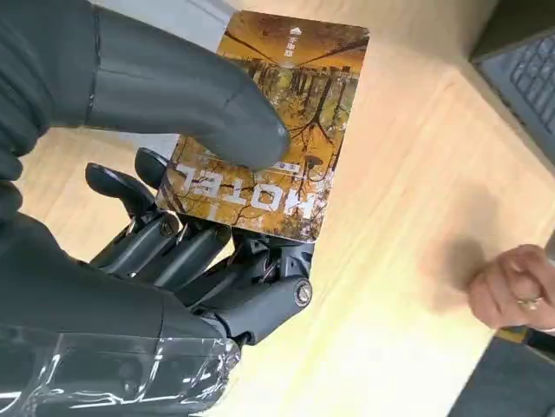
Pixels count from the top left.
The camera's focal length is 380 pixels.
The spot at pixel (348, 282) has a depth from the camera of 317mm.
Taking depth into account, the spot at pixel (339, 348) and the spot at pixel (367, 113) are 206mm apart.
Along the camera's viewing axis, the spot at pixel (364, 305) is 336mm out.
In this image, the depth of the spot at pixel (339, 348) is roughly 337mm.
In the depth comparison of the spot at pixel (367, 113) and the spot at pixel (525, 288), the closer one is the spot at pixel (367, 113).
